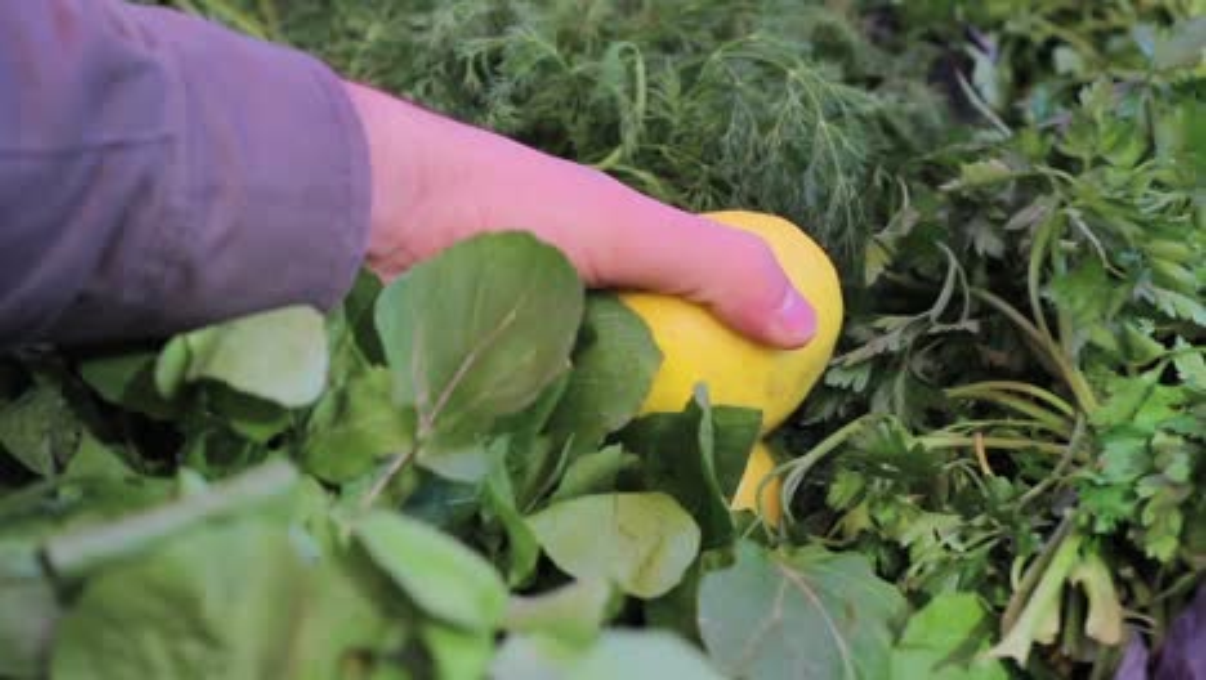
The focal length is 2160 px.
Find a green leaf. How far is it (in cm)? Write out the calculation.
Position in the image: (478, 338)
Opposite edges: (421, 462), (537, 240)
Size in the image = √((537 − 421)² + (462 − 240)²) = 250 px
Actual size ≈ 6.6 cm
Distance from the camera = focal length × actual size ÷ size in the image = 2160 × 6.6 ÷ 250 = 57.0 cm
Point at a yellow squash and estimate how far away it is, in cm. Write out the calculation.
Position in the image: (740, 354)
Opposite edges: (679, 410), (813, 240)
Size in the image = √((813 − 679)² + (410 − 240)²) = 216 px
Actual size ≈ 6.3 cm
Distance from the camera = focal length × actual size ÷ size in the image = 2160 × 6.3 ÷ 216 = 63.0 cm
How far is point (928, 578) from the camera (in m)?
0.598
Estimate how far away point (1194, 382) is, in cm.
60.0
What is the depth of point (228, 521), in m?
0.464
